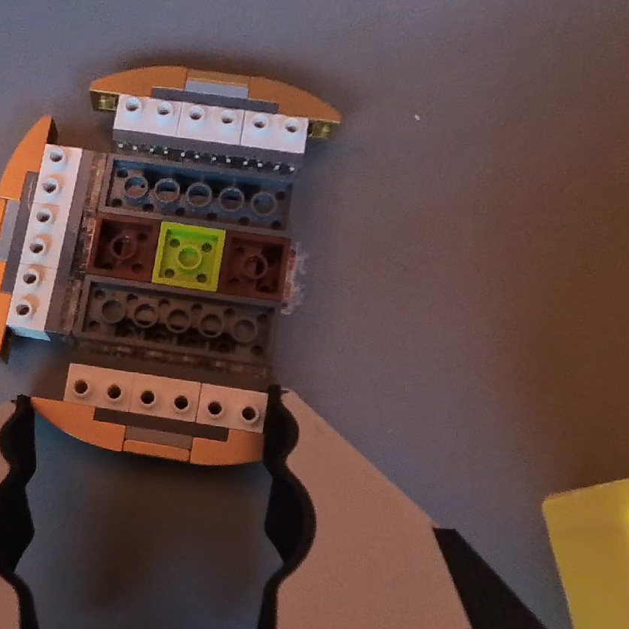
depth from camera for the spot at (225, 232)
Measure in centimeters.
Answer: 15.5 cm
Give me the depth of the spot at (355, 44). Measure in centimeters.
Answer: 19.5 cm
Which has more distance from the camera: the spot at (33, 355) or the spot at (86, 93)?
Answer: the spot at (86, 93)
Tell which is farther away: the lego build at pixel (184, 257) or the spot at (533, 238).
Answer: the spot at (533, 238)
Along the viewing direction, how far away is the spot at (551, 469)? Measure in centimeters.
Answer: 16.5 cm
